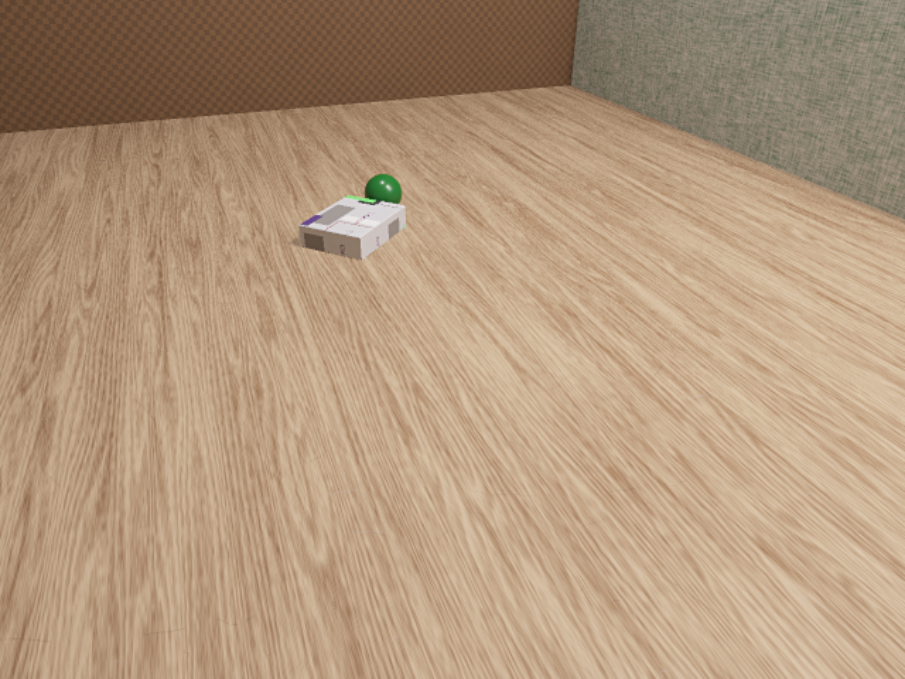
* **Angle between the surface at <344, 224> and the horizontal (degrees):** 0
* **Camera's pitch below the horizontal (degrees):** 33
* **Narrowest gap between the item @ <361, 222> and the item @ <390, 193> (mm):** 8
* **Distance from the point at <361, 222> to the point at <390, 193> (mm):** 80
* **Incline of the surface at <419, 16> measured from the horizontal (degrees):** 90
